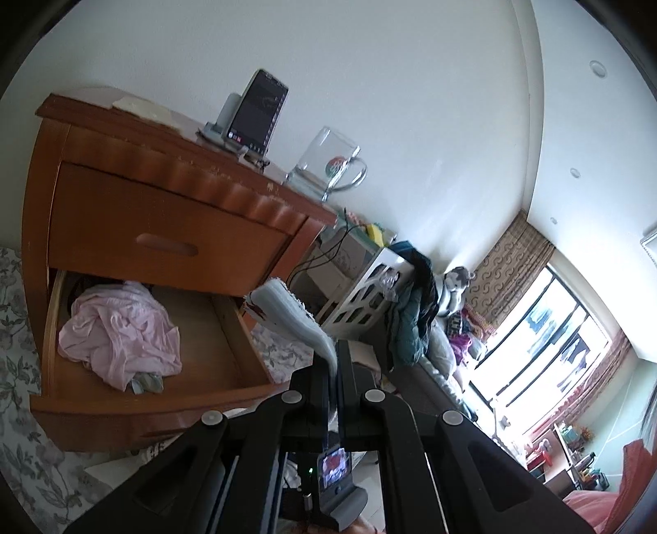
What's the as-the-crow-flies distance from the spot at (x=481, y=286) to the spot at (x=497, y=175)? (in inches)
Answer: 84
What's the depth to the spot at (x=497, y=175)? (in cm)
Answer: 164
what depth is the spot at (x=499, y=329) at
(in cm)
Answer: 313
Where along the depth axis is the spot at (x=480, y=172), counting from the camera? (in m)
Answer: 1.45
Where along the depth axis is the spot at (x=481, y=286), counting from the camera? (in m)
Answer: 3.31
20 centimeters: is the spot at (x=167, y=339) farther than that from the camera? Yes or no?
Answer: yes
